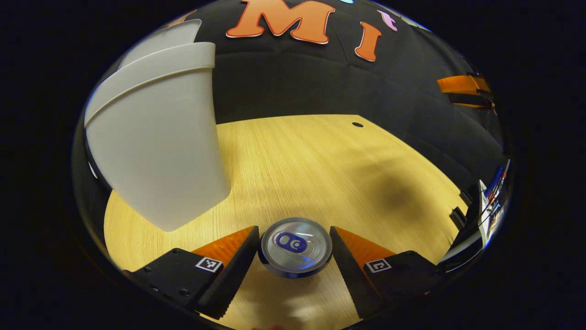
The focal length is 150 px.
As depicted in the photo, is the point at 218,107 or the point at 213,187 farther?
the point at 218,107

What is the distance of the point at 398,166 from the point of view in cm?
37.9

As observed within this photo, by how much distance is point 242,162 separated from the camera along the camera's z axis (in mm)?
347

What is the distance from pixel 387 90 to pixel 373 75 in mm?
189

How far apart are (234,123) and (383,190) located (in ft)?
1.827

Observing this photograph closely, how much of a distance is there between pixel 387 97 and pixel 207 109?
0.950 m

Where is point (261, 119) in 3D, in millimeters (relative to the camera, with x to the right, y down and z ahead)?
(-122, -228, 558)

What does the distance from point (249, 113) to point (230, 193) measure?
0.400 meters

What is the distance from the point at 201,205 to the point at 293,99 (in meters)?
0.531

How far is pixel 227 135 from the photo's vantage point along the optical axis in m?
0.447

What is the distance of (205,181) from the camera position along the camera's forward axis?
20.9cm

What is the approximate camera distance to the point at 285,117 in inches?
23.27

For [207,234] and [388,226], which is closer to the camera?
[207,234]

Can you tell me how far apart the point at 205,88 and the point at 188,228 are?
0.838ft

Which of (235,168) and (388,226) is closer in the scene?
(388,226)

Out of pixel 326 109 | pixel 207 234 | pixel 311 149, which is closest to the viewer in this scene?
pixel 207 234

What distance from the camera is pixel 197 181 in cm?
19.4

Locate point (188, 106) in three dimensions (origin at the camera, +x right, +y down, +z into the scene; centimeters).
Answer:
(-12.0, -8.2, 12.5)

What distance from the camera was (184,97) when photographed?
113 millimetres

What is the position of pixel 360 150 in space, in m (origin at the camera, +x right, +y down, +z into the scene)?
(0.220, -0.068, 0.430)

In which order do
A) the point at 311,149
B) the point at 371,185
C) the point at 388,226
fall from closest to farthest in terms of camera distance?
the point at 388,226
the point at 371,185
the point at 311,149

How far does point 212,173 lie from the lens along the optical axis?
21.4 centimetres

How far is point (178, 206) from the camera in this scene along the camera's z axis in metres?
0.179
